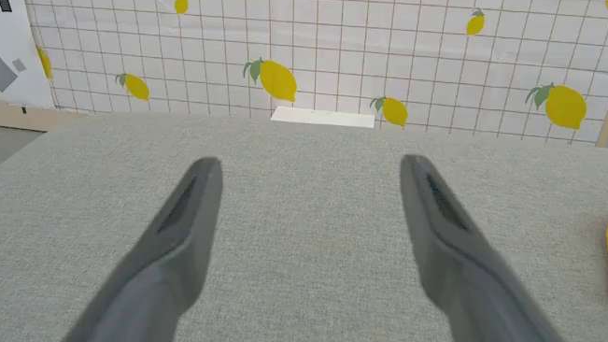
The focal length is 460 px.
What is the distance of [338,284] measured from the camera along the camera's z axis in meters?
0.272

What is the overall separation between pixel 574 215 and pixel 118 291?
344 millimetres

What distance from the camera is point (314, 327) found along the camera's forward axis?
0.248 meters

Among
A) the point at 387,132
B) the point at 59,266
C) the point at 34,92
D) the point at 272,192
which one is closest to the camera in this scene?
the point at 59,266

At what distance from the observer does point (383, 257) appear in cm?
29.0

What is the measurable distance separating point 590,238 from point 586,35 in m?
0.672

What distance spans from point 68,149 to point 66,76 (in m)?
0.726

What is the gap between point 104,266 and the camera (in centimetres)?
28.6

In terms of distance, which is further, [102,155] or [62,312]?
[102,155]

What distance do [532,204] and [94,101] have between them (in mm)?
993

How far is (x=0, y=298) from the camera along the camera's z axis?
0.265m

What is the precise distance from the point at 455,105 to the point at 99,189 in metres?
0.756

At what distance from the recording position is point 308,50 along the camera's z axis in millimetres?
918

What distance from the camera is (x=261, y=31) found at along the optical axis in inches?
35.85

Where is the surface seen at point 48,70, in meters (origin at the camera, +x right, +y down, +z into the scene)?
(-0.602, -0.236, 1.035)

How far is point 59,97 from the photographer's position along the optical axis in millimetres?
1071

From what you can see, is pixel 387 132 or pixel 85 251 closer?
pixel 85 251

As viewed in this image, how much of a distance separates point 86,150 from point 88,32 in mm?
678

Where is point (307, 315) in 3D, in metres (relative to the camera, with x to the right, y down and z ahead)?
(0.001, 0.078, 0.254)

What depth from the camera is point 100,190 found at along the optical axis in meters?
0.355

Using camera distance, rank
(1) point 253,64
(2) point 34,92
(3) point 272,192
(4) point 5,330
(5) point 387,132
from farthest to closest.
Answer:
(2) point 34,92 > (1) point 253,64 > (5) point 387,132 > (3) point 272,192 > (4) point 5,330

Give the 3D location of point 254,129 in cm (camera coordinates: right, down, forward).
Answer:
(-5.1, -4.2, 45.5)

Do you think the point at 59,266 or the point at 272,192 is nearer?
the point at 59,266
